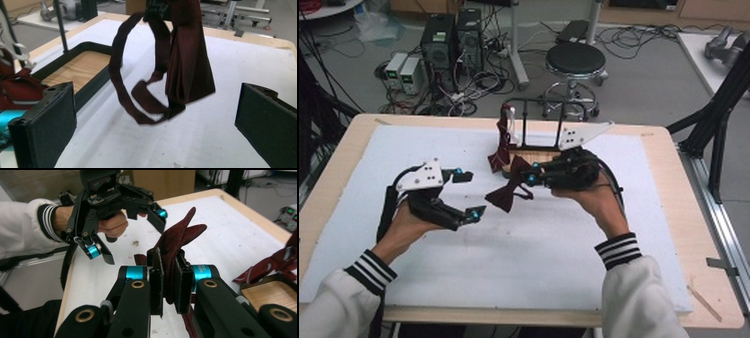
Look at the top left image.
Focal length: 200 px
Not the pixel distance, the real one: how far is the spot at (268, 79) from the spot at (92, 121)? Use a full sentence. As the crow flies, the spot at (268, 79) to the spot at (92, 121) is 31.8 centimeters.
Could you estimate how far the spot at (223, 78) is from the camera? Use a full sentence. The camera is separated from the spot at (223, 78) by 36.2 centimeters.
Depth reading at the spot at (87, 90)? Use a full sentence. The camera sees the spot at (87, 90) at a depth of 29.0 centimeters.
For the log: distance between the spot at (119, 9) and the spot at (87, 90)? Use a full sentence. The Euclidean distance from the spot at (119, 9) to the spot at (87, 90) measures 269.4 centimeters.
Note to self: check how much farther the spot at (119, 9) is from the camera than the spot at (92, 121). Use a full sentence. The spot at (119, 9) sits deeper in the scene than the spot at (92, 121), by 247.5 centimeters.
